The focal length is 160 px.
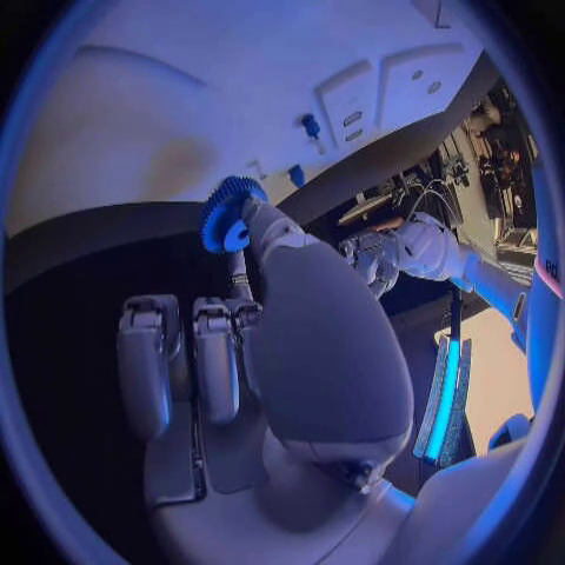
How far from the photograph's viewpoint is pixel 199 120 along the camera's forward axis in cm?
8.1

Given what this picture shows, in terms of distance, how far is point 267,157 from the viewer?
0.162 m

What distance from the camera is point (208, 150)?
11.2 cm

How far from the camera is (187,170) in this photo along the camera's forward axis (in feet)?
0.391

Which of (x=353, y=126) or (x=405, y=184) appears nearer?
(x=353, y=126)

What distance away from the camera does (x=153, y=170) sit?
9.4cm

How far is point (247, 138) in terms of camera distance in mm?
122

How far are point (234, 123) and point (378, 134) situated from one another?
221mm

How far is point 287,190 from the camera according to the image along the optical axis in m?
0.276

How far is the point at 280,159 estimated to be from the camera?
0.177m

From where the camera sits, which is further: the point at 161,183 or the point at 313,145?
the point at 313,145

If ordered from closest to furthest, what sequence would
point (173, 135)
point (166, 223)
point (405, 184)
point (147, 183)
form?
point (173, 135)
point (147, 183)
point (166, 223)
point (405, 184)

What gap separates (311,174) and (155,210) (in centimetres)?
24.4

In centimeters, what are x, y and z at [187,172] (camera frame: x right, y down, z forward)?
(-8.5, -8.3, 12.2)

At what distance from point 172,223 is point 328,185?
13.22 inches

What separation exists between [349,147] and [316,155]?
0.055 metres

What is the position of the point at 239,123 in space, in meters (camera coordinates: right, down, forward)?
(-0.031, -0.102, 0.101)

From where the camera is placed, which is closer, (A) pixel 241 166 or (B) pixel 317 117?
(B) pixel 317 117

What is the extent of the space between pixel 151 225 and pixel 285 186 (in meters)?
0.217

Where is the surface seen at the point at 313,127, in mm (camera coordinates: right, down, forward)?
(34, -120, 124)

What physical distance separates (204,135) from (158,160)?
1.58 inches

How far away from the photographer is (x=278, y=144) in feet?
0.485

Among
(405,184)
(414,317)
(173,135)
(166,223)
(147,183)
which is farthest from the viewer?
(414,317)
